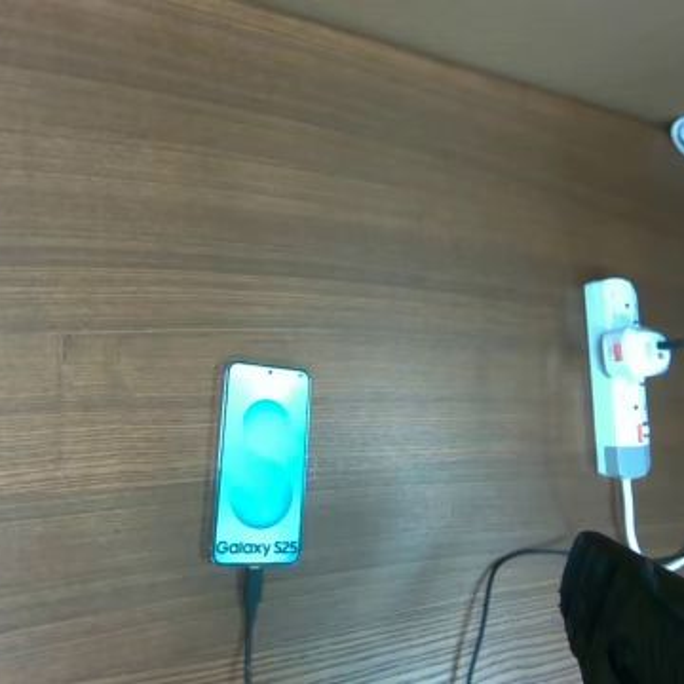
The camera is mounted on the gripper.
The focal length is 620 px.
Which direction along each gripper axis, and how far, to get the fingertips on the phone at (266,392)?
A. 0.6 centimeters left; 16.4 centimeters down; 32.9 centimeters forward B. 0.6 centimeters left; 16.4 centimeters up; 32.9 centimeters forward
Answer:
A
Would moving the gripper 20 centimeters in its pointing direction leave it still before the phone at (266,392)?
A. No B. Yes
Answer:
B
